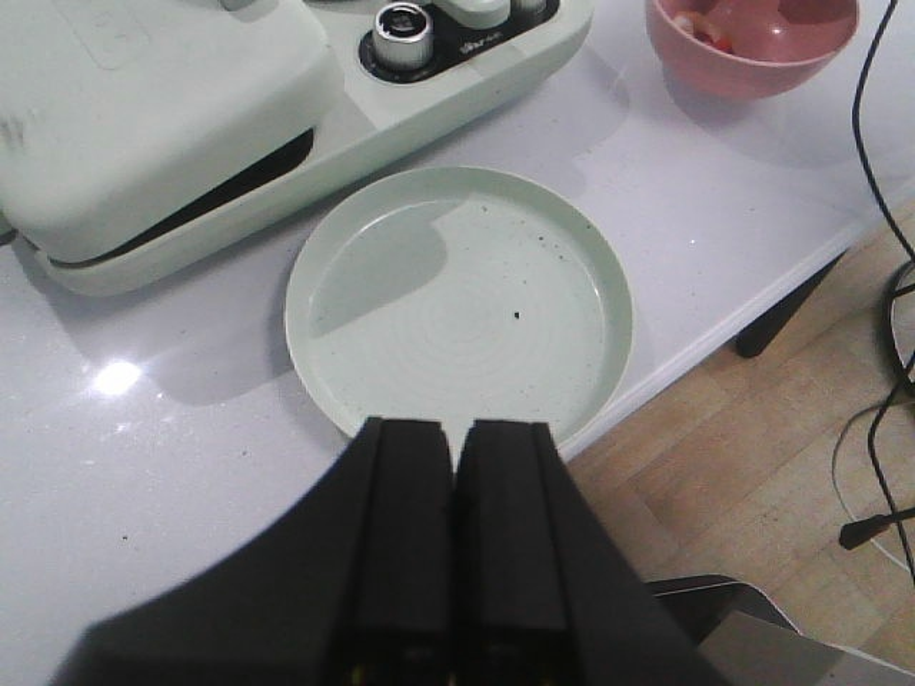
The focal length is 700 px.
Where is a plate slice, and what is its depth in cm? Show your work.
Position in the image: (455, 296)
Edges: (290, 274), (629, 347)
Apparent size = √((629 - 290)² + (347 - 274)²) = 347 px
Physical size ≈ 18.4 cm
Depth = focal length · physical size / apparent size = 700 · 18.4 / 347 = 37.1 cm
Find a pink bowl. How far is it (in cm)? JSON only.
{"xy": [787, 39], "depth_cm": 48.3}
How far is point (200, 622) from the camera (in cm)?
6.5
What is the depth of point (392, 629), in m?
0.070
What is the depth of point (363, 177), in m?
0.425
